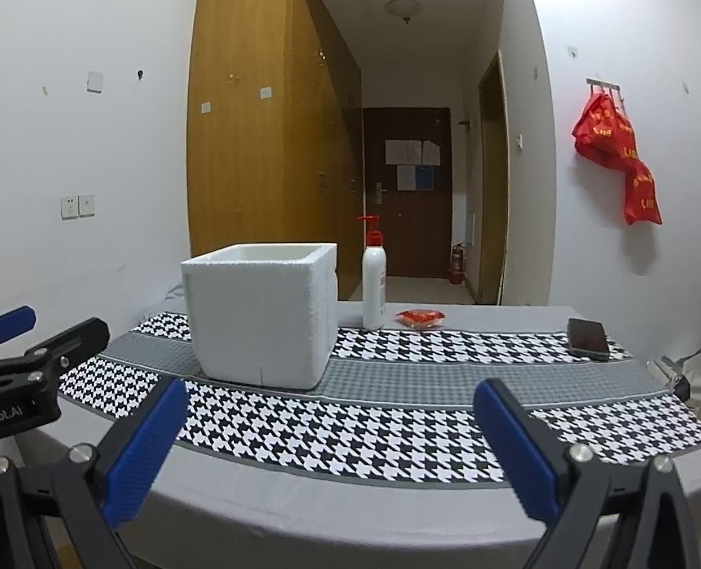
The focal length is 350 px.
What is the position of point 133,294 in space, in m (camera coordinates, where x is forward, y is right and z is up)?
(1.361, -0.994, -0.051)

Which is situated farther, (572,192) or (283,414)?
(572,192)

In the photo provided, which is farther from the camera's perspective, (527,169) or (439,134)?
(439,134)

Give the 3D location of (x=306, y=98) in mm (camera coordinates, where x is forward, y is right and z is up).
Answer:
(1831, -250, 1104)

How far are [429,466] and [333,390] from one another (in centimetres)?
17.2

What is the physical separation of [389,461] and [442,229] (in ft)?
12.928

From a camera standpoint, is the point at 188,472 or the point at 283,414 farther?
the point at 283,414

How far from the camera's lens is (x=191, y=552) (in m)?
0.222

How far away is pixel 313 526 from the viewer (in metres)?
0.216

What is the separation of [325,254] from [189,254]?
1.596 meters

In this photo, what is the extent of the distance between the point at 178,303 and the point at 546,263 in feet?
5.750

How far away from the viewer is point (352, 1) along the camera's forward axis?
203.1 cm

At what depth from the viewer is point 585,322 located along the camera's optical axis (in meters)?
0.571

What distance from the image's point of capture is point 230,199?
1.684m

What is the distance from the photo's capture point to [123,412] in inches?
13.15

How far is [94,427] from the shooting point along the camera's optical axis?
11.49 inches

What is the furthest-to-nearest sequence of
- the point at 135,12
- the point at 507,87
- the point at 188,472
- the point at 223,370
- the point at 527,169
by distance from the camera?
the point at 507,87, the point at 527,169, the point at 135,12, the point at 223,370, the point at 188,472

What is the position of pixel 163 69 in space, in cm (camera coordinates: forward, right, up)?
(132.6, -94.6, 110.9)

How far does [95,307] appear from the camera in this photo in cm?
113.0

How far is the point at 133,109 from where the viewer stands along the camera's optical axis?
47.26 inches

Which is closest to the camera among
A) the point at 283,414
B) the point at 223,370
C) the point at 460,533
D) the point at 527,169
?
the point at 460,533

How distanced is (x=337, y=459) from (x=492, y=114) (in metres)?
3.045

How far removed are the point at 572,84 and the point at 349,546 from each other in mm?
1769
